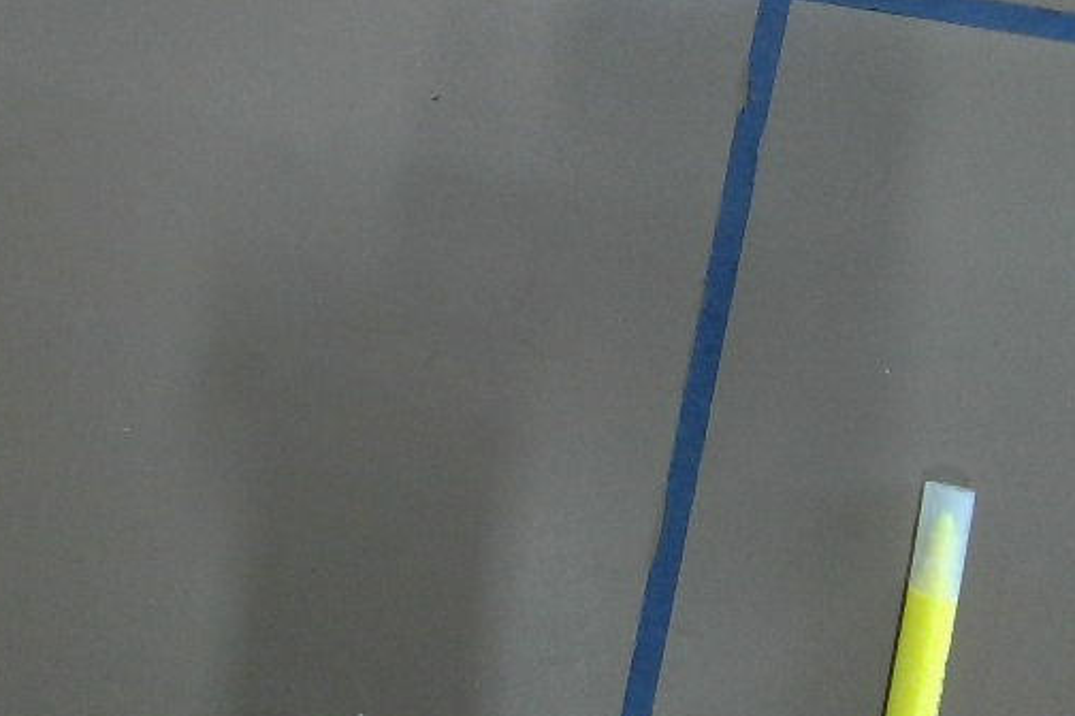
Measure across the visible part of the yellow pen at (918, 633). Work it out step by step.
True size ~ 1.8 cm
Endpoints: (898, 630), (953, 639)
Size in pixels = sqrt((953 - 898)**2 + (639 - 630)**2) = 56 px
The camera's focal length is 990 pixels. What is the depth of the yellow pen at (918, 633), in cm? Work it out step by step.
Depth = focal length * true size / size in pixels = 990 * 1.8 / 56 = 31.8 cm
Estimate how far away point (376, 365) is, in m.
0.349
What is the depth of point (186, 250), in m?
0.356
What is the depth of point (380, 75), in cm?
35.1
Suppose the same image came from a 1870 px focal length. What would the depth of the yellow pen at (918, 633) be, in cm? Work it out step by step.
Depth = focal length * true size / size in pixels = 1870 * 1.8 / 56 = 60.1 cm
